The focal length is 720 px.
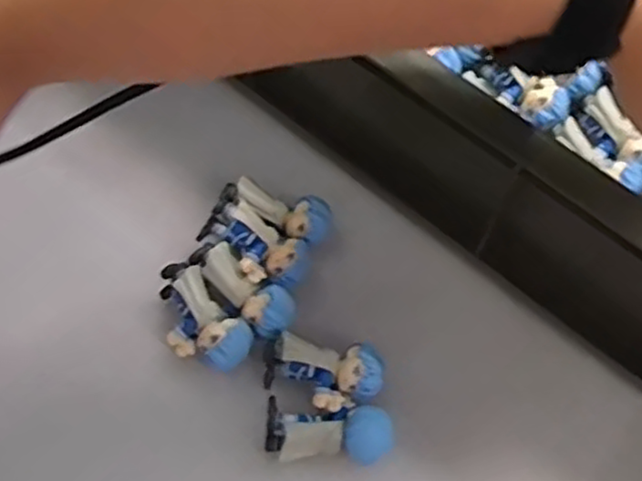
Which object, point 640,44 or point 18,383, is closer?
point 640,44

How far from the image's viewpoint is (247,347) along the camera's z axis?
1.242ft

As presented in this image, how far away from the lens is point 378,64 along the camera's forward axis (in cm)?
32.9

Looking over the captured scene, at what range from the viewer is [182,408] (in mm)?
387

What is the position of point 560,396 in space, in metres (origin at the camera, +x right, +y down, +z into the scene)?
(0.129, 0.084, 0.383)

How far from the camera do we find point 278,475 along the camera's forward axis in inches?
14.52

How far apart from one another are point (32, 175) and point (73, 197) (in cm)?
2.4

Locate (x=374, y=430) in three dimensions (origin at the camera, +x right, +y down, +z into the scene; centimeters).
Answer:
(2.6, 9.4, 35.8)

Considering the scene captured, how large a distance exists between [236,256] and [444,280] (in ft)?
0.391

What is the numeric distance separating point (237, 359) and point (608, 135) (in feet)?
0.783

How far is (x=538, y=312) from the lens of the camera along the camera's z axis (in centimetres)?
39.8

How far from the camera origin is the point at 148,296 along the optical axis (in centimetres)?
41.0

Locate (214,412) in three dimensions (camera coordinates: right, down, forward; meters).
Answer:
(-0.056, 0.090, 0.384)

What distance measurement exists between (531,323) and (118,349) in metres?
0.228

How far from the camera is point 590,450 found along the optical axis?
37.3cm

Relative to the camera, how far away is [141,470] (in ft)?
1.238

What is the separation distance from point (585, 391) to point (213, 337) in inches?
7.87

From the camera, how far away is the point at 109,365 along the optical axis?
39.8 cm

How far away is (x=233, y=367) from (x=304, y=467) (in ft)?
0.209

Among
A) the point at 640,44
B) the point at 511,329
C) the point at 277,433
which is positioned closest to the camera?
the point at 640,44

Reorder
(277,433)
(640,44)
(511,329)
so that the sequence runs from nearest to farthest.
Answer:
1. (640,44)
2. (277,433)
3. (511,329)

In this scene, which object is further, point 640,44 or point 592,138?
point 592,138
